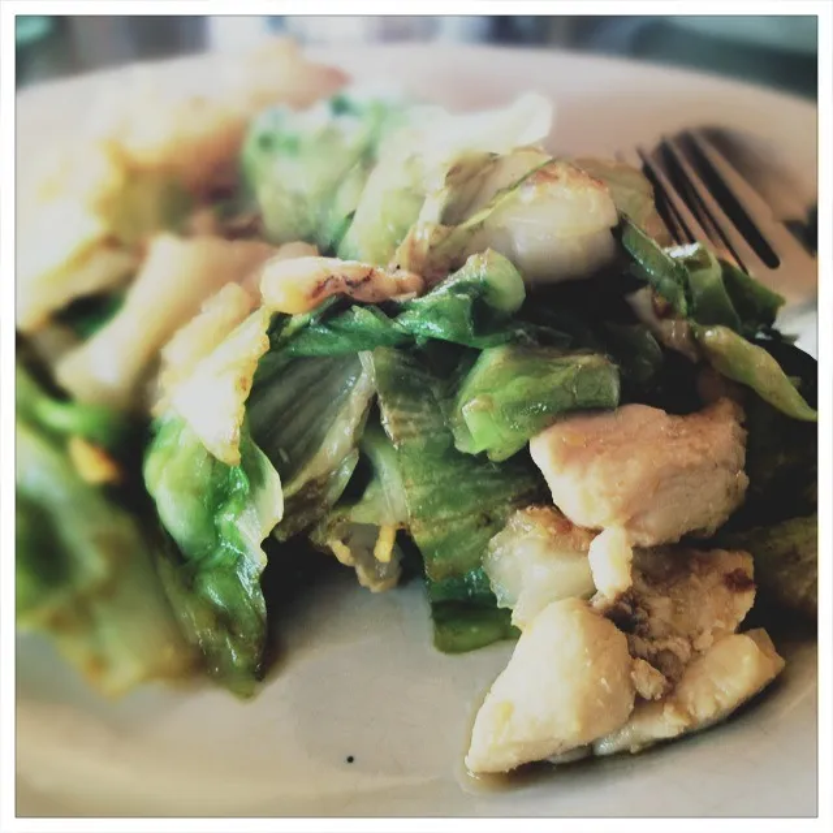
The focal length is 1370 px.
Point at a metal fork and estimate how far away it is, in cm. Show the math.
Pixel: (716, 219)
Endpoints: (635, 149), (815, 297)
Size in the image = √((815 - 635)² + (297 - 149)²) = 233 px
True size ≈ 5.1 cm
Depth = focal length · true size / size in the image = 1370 · 5.1 / 233 = 30.0 cm
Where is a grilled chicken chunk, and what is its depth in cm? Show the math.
Pixel: (647, 470)
Endpoints: (538, 465), (743, 473)
Size in the image = √((743 - 538)² + (473 - 465)²) = 205 px
True size ≈ 3.6 cm
Depth = focal length · true size / size in the image = 1370 · 3.6 / 205 = 24.1 cm
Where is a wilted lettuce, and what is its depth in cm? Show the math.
Pixel: (215, 546)
Endpoints: (186, 423), (241, 694)
Size in the image = √((241 - 186)² + (694 - 423)²) = 277 px
True size ≈ 4.9 cm
Depth = focal length · true size / size in the image = 1370 · 4.9 / 277 = 24.2 cm
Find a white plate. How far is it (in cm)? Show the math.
Pixel: (388, 639)
Endpoints: (284, 808), (733, 86)
Size in the image = √((733 - 284)² + (808 - 86)²) = 850 px
True size ≈ 14.4 cm
Depth = focal length · true size / size in the image = 1370 · 14.4 / 850 = 23.2 cm
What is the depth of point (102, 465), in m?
0.249
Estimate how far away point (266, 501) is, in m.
0.242
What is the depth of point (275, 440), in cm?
25.1
